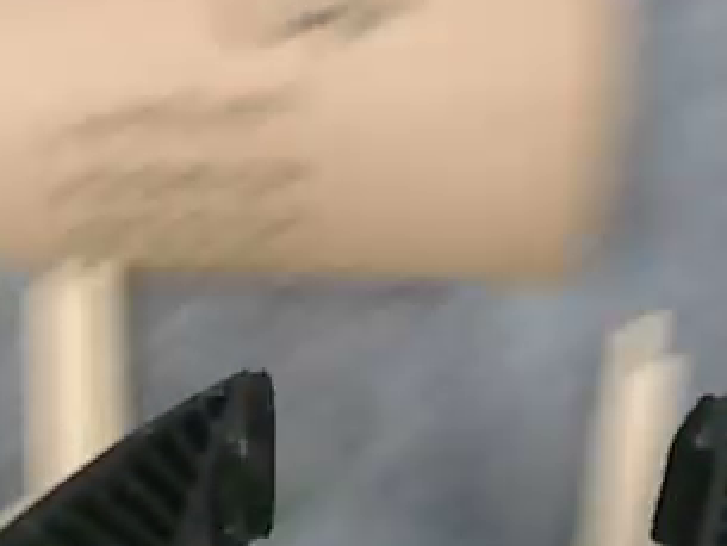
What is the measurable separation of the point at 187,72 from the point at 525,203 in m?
0.049

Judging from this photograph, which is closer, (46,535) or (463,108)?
(46,535)

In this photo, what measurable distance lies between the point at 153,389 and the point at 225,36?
7.4 centimetres

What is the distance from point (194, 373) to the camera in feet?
0.632

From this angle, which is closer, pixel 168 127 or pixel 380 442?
pixel 168 127

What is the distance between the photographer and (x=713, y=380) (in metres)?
0.211

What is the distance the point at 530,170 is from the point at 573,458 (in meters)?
0.080

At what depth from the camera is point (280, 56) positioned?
0.464ft

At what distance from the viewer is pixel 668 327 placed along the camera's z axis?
0.687 ft

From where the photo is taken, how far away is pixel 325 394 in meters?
0.197

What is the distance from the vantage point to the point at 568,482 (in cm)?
20.4

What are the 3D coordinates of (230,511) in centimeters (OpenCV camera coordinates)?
(-1.5, 2.6, 11.9)

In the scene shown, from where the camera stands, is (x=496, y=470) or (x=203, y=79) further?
(x=496, y=470)

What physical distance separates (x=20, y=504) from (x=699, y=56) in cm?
15.3

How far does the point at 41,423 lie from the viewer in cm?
18.7

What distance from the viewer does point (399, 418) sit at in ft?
0.653

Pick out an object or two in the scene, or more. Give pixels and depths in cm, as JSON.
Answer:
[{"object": "paper cup", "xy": [275, 44], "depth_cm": 14.1}]

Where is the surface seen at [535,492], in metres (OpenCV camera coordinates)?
(0.032, 0.041, 0.203)
